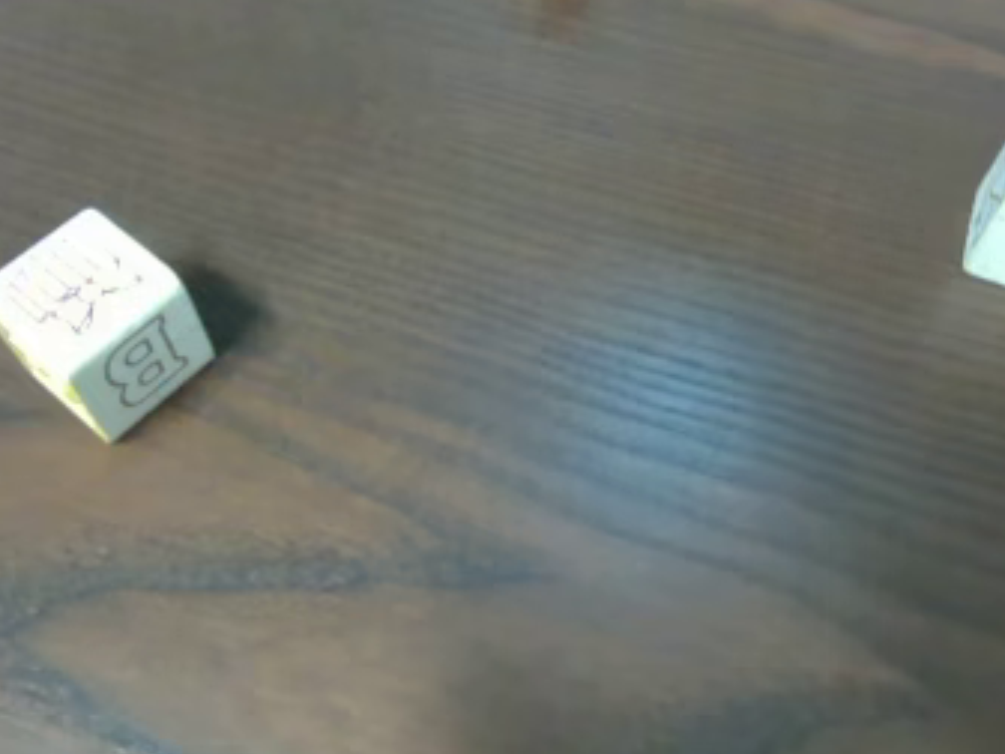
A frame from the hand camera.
Looking at the picture, what's the actual width of the cube at pixel x=85, y=306? 0.033 m
